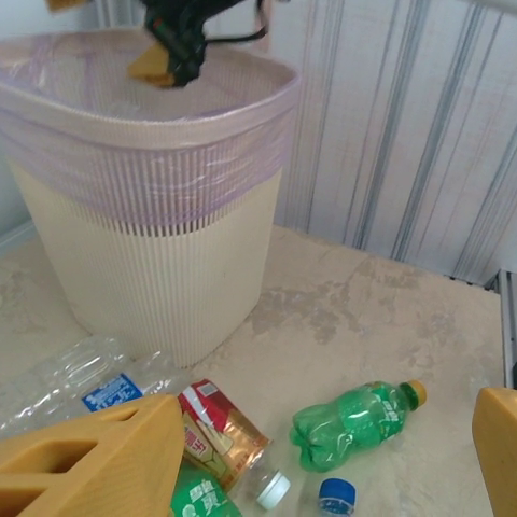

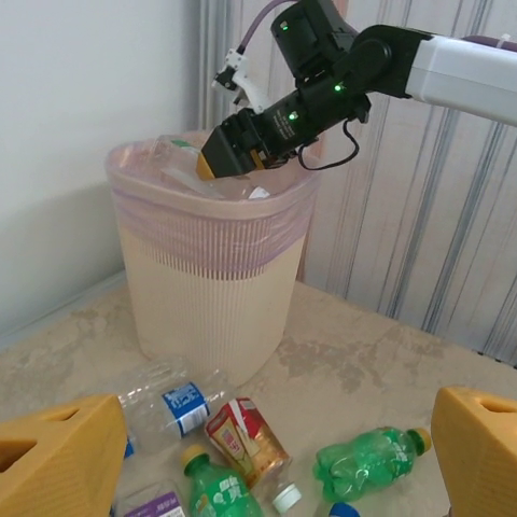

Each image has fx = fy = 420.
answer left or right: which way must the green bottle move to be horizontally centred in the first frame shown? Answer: left
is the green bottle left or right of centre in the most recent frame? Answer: right
